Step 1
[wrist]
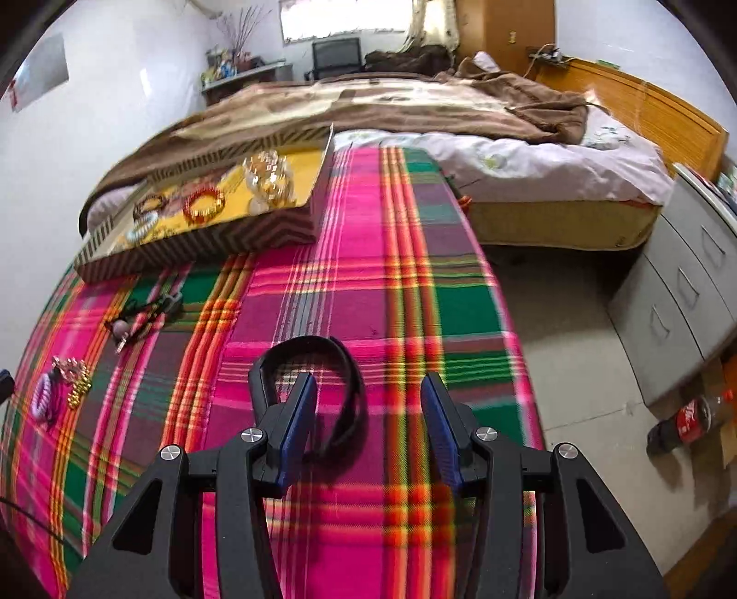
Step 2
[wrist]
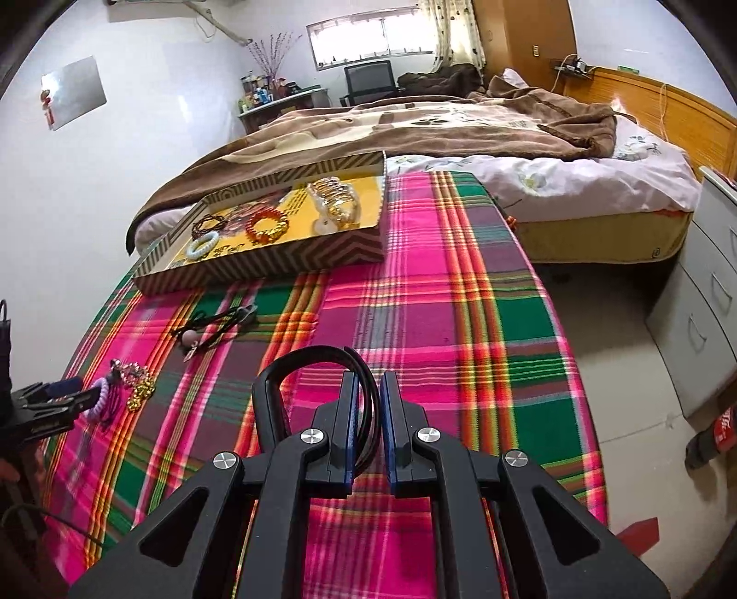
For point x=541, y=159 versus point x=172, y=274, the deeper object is point x=541, y=159.
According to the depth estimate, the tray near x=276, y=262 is 24 cm from the camera.
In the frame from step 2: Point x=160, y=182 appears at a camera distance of 129 cm.
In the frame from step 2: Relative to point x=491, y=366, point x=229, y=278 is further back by 11 cm.
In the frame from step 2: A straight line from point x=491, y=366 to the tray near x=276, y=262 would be 19 cm long.
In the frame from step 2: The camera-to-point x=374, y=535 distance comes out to 10 cm.
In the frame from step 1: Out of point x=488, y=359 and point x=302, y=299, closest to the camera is point x=488, y=359.
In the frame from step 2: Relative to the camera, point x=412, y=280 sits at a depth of 22 cm.
